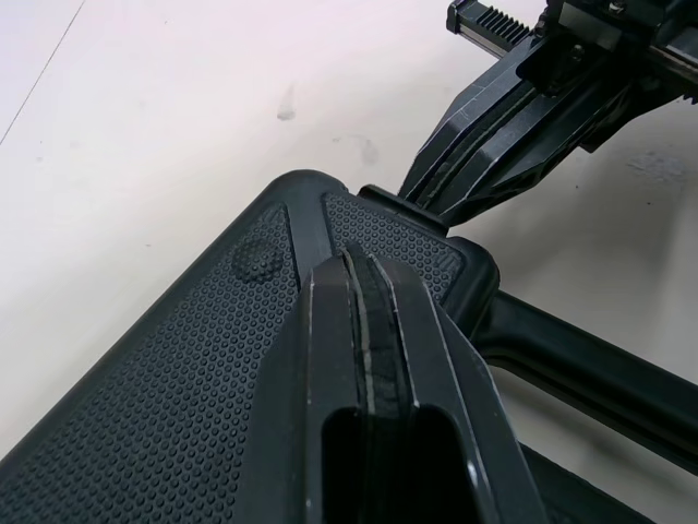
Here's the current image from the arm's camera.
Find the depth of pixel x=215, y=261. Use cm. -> 11.0
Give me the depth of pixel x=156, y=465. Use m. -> 0.085
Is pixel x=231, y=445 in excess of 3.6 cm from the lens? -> yes
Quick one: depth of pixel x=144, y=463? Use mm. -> 86
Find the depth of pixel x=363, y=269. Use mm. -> 77
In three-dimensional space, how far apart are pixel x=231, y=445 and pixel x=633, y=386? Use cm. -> 10.5
